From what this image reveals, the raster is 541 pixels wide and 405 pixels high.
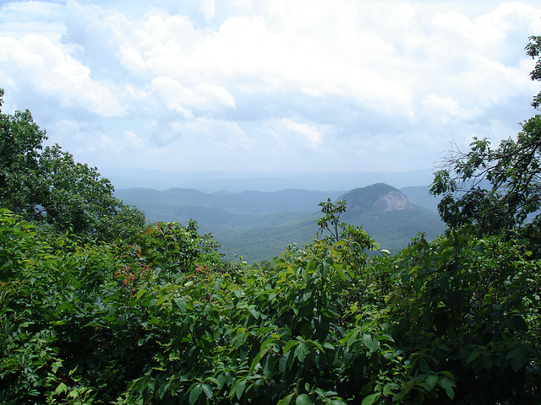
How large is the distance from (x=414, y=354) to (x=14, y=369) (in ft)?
10.6

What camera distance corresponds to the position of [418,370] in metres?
1.98

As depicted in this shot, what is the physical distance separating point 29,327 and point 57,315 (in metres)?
0.42

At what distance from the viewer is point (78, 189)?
21.9m

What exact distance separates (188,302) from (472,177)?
8648mm

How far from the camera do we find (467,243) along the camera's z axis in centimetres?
244

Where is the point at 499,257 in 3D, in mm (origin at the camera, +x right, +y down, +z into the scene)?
(2656, 643, 3848)

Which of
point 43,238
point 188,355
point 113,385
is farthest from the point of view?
point 43,238

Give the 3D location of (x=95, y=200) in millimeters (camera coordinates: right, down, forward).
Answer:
(-12492, -151, 23703)

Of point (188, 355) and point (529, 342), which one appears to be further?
point (188, 355)

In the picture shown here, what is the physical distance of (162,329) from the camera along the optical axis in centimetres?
326

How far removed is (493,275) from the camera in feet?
11.2

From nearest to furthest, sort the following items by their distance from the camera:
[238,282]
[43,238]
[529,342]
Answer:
[529,342]
[43,238]
[238,282]

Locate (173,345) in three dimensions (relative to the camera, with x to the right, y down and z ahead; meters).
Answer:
(-0.87, 1.28, 2.96)

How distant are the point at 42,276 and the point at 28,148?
1958 cm

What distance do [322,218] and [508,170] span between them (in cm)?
572

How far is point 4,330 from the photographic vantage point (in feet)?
9.69

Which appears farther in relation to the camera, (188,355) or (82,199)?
(82,199)

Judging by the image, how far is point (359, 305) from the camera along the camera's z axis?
4.19 m

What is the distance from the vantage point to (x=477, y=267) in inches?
136

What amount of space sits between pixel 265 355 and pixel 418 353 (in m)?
0.98

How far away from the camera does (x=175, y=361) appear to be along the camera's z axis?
9.50ft
